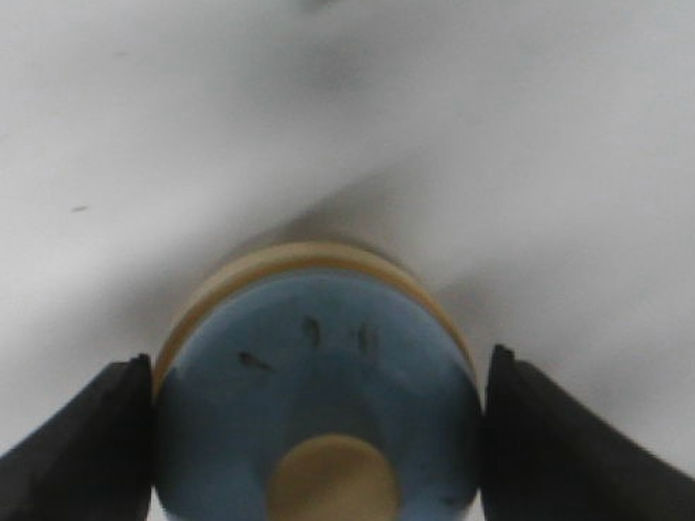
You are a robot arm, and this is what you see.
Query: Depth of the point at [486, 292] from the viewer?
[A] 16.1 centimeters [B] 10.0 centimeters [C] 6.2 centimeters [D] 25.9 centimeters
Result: [A] 16.1 centimeters
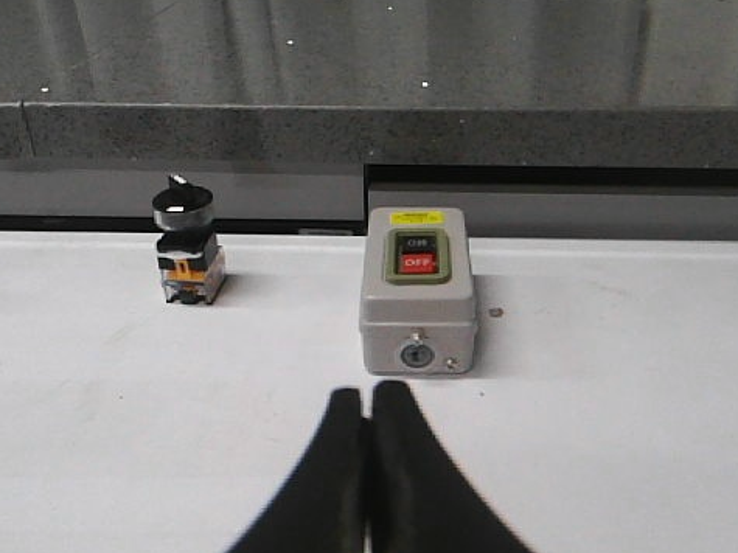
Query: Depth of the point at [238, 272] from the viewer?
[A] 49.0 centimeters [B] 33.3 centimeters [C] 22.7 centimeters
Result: [A] 49.0 centimeters
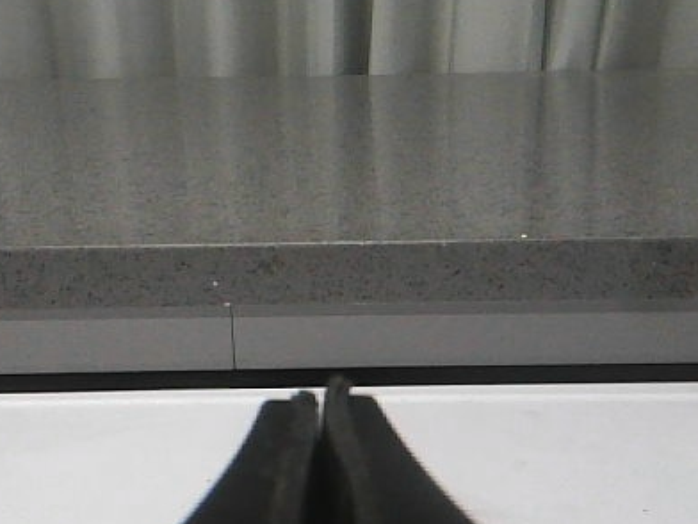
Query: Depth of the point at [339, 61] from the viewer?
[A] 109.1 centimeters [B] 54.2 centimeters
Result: [A] 109.1 centimeters
